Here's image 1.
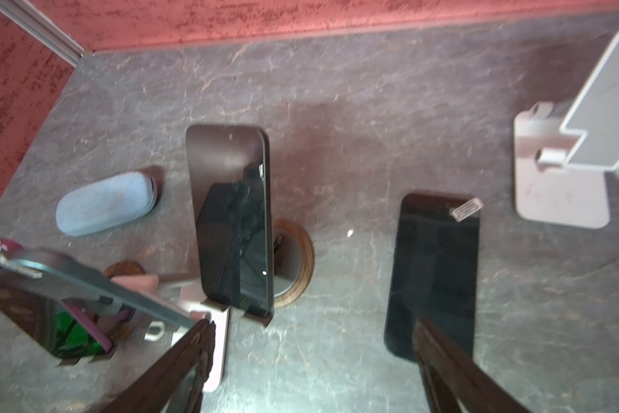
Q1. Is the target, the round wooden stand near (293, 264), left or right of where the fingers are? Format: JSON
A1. {"result": "left"}

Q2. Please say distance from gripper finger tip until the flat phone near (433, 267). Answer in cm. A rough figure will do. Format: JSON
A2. {"result_cm": 17}

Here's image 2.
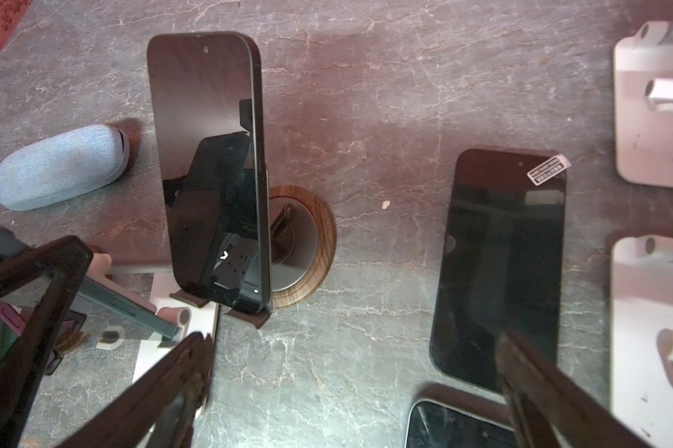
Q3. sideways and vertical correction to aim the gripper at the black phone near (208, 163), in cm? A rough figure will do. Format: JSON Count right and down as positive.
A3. {"right_cm": -8, "down_cm": -2}

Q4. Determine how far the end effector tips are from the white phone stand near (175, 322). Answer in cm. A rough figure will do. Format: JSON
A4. {"result_cm": 16}

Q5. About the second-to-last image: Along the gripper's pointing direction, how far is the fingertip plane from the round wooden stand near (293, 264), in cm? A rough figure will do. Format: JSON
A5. {"result_cm": 13}

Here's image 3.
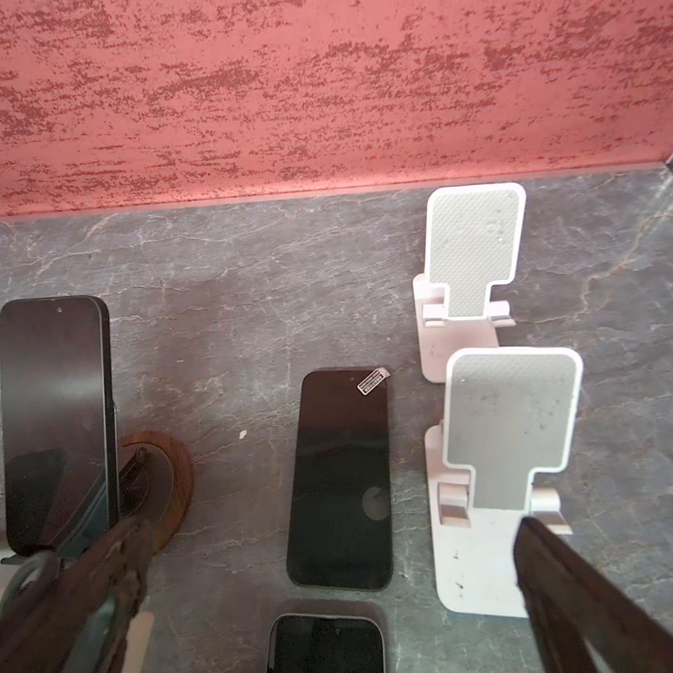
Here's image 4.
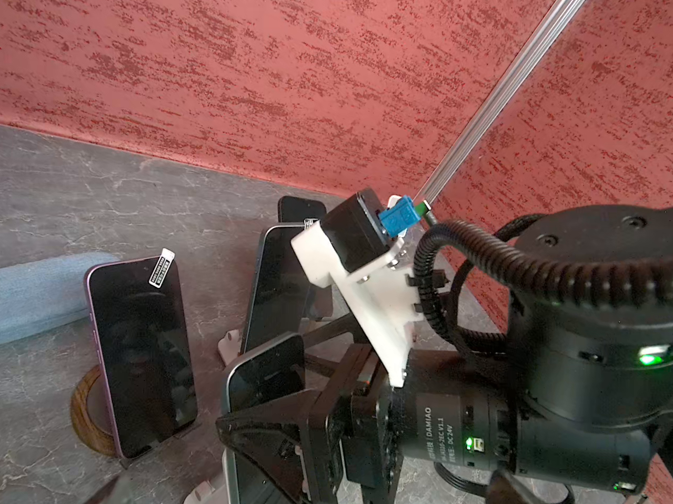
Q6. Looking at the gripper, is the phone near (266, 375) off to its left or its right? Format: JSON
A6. {"result": "left"}

